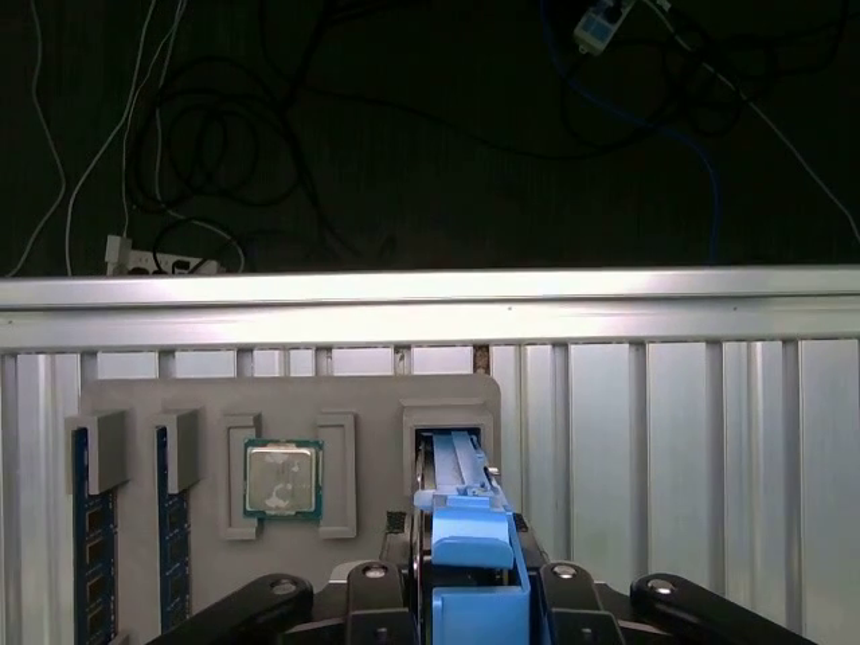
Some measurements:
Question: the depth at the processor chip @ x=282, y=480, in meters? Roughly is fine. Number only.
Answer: 0.25

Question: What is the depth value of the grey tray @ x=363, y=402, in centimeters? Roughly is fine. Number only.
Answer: 26

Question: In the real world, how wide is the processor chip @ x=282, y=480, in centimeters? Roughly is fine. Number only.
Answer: 4

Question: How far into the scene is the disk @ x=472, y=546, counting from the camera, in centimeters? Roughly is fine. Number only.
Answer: 12

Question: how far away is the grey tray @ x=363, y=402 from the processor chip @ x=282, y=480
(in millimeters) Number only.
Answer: 52

